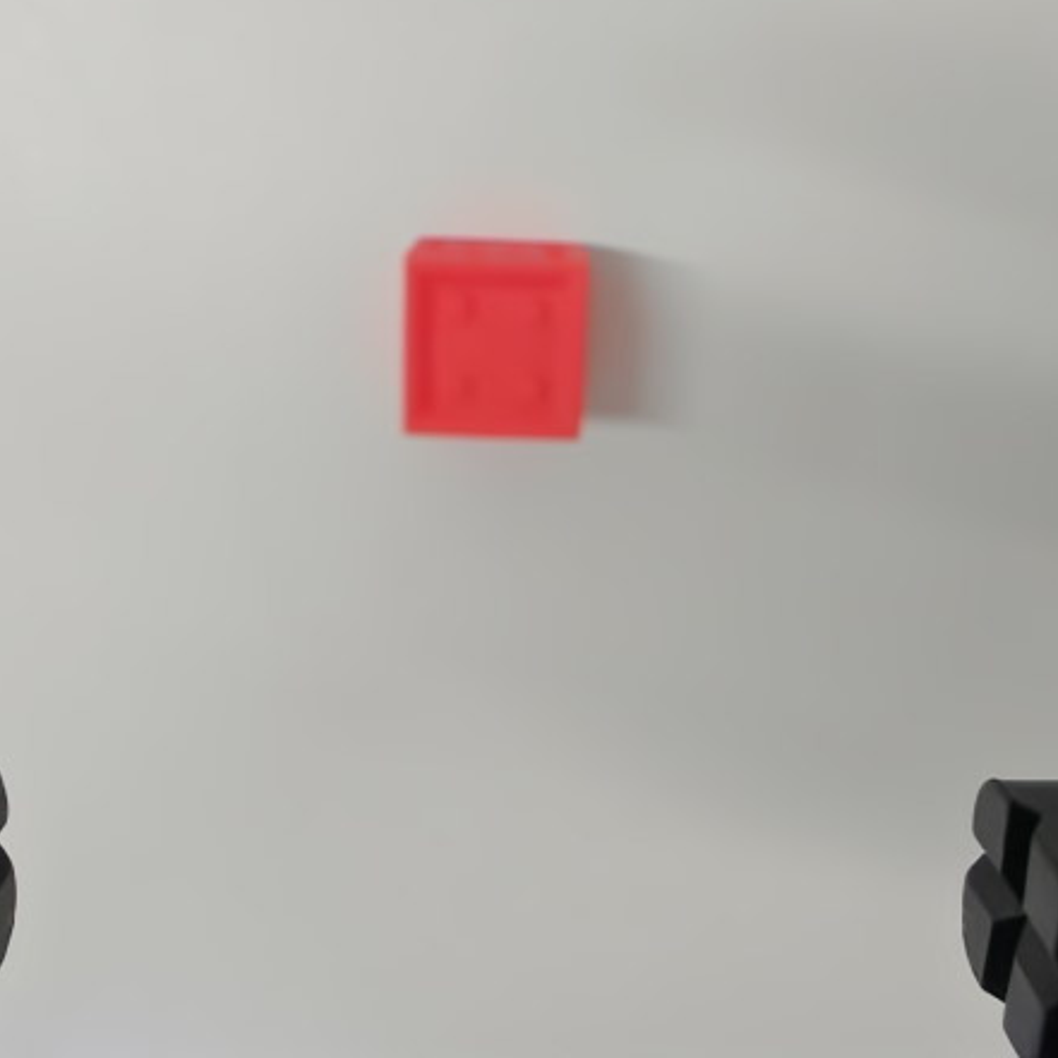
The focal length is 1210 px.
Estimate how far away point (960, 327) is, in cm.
40.5
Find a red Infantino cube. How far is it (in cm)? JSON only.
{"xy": [497, 308], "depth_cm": 35.6}
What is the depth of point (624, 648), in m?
0.437
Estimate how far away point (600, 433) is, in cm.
41.5
